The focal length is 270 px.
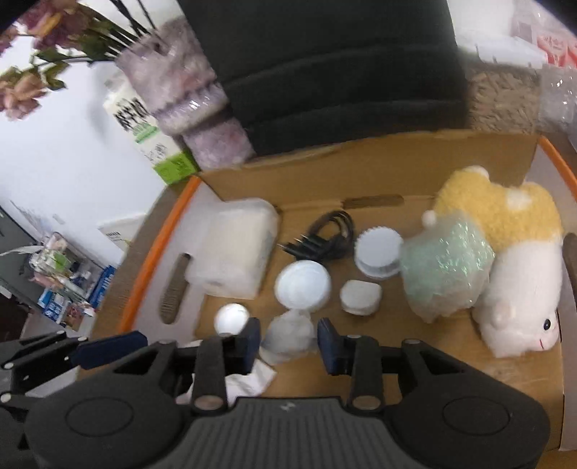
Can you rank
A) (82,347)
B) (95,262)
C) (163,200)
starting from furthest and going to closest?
(95,262) > (163,200) > (82,347)

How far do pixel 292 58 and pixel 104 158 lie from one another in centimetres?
62.8

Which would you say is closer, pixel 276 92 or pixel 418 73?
pixel 418 73

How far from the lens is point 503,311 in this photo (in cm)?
11.2

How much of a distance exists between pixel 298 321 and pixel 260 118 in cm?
25.1

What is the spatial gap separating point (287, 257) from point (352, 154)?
105mm

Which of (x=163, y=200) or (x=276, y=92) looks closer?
(x=276, y=92)

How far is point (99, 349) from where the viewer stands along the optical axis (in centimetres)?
13.9

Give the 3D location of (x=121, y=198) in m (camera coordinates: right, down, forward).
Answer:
(-0.542, -0.201, 0.728)

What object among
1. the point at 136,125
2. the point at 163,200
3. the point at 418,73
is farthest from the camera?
the point at 163,200

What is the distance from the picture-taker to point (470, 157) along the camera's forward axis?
16.7 centimetres

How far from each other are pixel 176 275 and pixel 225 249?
5.0 cm

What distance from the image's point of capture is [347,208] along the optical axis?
24.6 cm

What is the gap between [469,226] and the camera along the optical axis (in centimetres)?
12.6

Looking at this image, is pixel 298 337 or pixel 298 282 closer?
pixel 298 337

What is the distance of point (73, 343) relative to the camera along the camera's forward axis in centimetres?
13.2

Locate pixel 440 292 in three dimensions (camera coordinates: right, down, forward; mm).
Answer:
(84, 18, 131)

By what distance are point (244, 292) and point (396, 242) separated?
0.127 metres

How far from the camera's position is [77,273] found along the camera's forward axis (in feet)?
4.438

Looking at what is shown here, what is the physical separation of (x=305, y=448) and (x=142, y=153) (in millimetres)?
481

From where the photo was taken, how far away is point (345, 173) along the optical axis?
220 millimetres

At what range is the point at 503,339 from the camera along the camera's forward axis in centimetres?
11.0

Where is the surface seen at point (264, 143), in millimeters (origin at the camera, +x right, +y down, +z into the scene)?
(-31, -148, 315)
